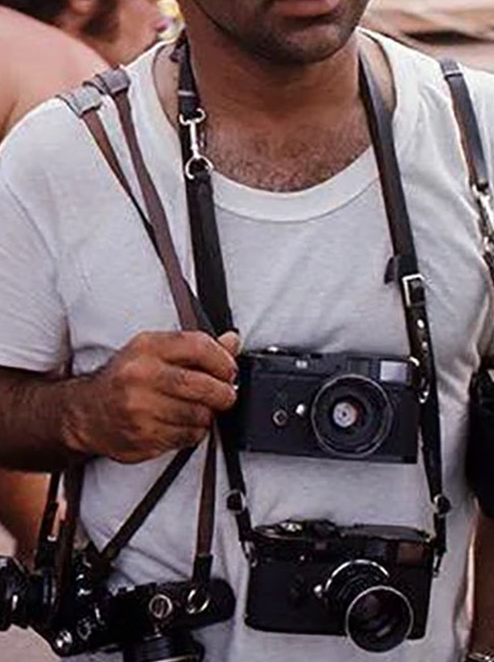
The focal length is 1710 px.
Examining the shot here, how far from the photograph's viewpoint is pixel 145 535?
1.77 metres

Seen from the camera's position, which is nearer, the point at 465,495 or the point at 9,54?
the point at 465,495

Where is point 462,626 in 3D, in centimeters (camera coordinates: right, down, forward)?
(23, 32, 189)

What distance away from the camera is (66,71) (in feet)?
7.84

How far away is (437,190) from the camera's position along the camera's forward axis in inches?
69.2

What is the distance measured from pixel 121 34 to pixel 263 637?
121cm

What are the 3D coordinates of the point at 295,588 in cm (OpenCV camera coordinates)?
(5, 26, 171)

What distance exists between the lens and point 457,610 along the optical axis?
186 cm

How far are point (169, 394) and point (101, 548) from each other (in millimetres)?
241

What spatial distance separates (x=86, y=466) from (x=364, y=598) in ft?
1.11

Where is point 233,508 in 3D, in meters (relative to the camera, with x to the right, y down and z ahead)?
(-0.01, 0.18, 1.72)

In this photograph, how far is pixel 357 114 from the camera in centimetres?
181

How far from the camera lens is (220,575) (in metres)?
1.74

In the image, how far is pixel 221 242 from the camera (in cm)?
173

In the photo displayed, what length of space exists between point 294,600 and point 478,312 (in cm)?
35

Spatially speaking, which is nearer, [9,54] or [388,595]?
[388,595]

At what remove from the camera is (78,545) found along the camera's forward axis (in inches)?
72.7

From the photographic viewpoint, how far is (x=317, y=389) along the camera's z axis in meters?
1.67

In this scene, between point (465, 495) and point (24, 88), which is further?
point (24, 88)

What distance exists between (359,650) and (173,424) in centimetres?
32

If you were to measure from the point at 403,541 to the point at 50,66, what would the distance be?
977 millimetres
